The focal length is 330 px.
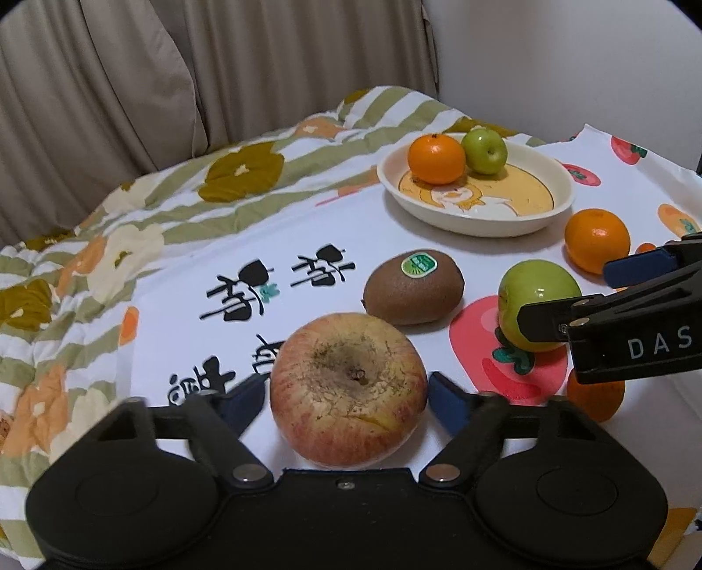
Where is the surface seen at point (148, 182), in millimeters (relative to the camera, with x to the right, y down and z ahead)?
(-700, -435, 948)

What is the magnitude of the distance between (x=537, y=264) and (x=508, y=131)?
840mm

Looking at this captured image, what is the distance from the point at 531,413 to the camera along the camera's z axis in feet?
0.279

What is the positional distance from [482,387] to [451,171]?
220 mm

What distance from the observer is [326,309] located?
0.235 meters

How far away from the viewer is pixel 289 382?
123mm

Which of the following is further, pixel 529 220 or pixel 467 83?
pixel 467 83

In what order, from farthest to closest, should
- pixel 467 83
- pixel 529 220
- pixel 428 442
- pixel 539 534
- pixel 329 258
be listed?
pixel 467 83
pixel 329 258
pixel 529 220
pixel 428 442
pixel 539 534

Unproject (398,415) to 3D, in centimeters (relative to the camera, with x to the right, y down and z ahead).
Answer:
(2.0, 4.2, 11.8)

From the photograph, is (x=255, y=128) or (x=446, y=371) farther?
(x=255, y=128)

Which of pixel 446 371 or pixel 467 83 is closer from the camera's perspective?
pixel 446 371

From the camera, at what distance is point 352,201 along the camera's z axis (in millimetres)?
333

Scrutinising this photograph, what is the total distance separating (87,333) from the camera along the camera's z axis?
1.872ft

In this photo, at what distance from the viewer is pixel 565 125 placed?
0.767m

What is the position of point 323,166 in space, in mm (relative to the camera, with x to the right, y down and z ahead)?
(-55, -348, 771)

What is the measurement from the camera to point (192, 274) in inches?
11.59

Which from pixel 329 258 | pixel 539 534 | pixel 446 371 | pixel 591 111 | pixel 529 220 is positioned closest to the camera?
pixel 539 534

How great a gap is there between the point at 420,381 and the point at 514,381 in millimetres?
82

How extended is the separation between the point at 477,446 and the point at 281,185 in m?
0.812

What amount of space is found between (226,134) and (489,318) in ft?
4.051

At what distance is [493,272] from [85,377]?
702mm

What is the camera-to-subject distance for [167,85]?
77.7cm

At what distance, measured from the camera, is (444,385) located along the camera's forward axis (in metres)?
0.122
